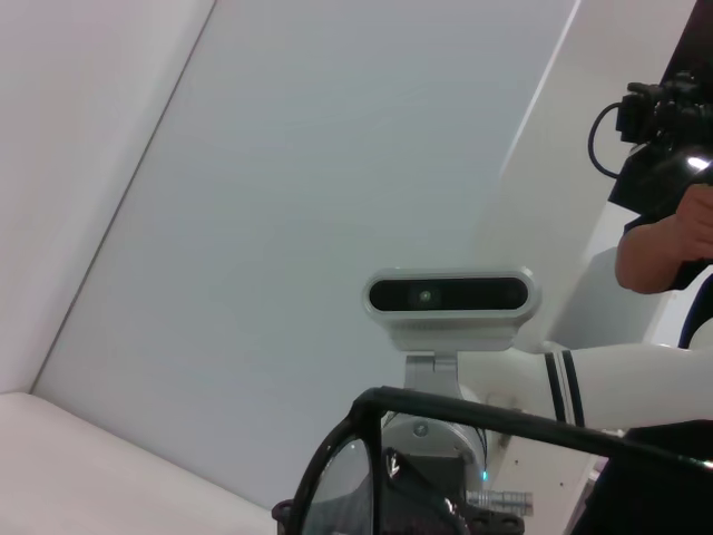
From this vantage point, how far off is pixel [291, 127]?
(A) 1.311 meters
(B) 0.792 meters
B
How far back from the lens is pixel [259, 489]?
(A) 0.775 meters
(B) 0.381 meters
A
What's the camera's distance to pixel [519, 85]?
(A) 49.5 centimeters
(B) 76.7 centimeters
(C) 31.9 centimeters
B
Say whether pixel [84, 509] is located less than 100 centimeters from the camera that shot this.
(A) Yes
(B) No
A
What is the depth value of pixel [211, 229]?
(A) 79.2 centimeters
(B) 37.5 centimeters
A
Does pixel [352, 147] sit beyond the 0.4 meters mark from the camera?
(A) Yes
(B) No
A
